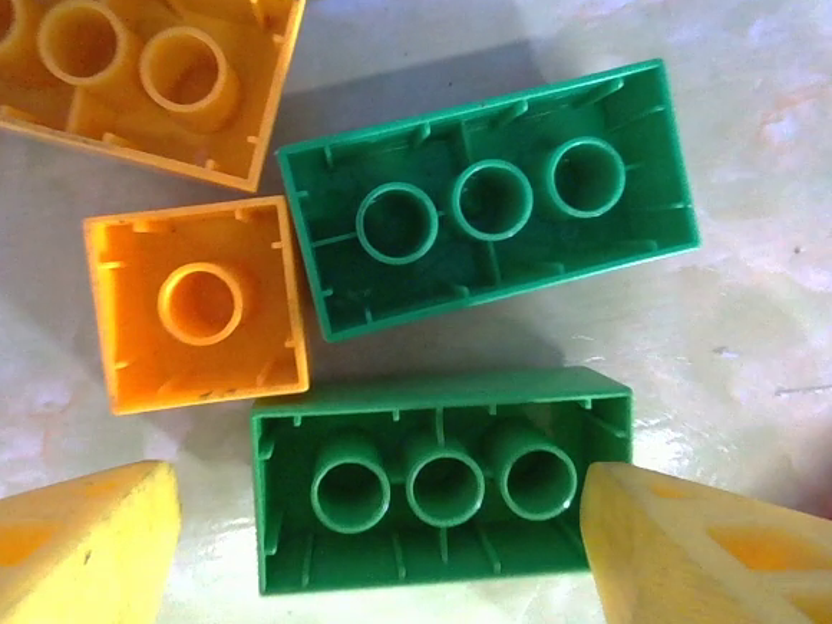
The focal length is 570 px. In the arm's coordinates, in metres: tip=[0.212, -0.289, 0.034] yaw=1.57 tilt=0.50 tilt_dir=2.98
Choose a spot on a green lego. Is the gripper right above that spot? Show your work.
Green lego: pixel (442, 478)
Where the gripper would land: (378, 451)
Offset right in the picture ≈ 0.012 m
Offset up in the picture ≈ -0.007 m
Picture right, in the arm's axes = (cos(yaw), sin(yaw)) = (cos(1.57), sin(1.57)) = (0.001, 1.000)
Picture up, in the arm's axes = (-sin(yaw), cos(yaw)) = (-1.000, 0.001)
Move = offset right * picture right + offset up * picture up = 0.012 * (0.001, 1.000) + (-0.007) * (-1.000, 0.001) = (0.007, 0.012) m
Target = tip + move = (0.212, -0.289) + (0.007, 0.012) = (0.219, -0.277) m
Distance to move = sqrt(0.007^2 + 0.012^2) = 0.014 m
Lined up (within 0.02 m)? 0.014 < 0.02, so yes
